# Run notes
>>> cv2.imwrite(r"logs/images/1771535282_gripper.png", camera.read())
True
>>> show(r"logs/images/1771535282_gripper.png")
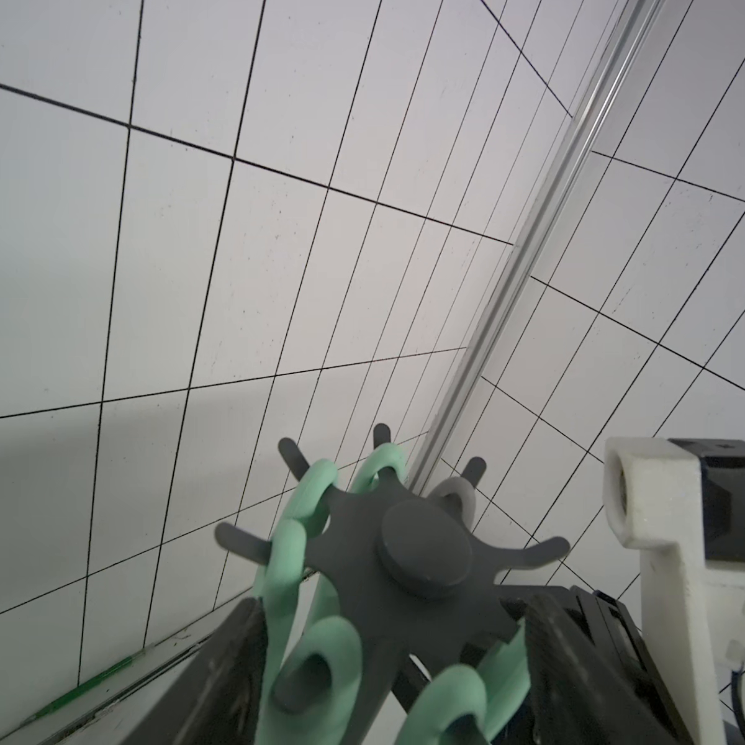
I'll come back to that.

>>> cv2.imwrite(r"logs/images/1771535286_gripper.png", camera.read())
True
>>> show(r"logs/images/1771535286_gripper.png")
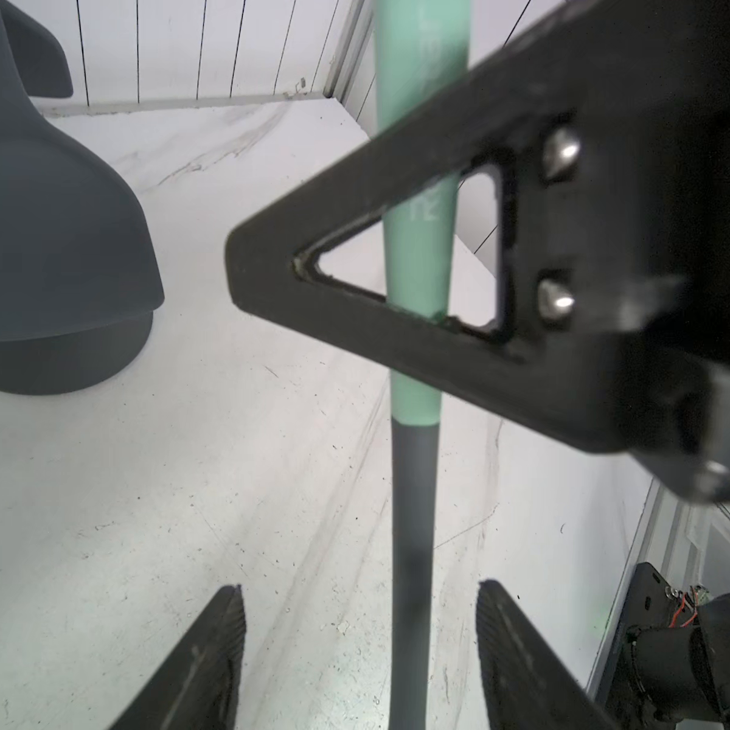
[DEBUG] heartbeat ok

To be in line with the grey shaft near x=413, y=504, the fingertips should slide 14 millimetres to the right.
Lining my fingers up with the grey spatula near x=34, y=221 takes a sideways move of 146 millimetres to the left.
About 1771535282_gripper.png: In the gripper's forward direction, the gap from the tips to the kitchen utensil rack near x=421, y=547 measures 24 millimetres.
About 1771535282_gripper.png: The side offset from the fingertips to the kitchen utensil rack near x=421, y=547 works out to 10 millimetres to the right.
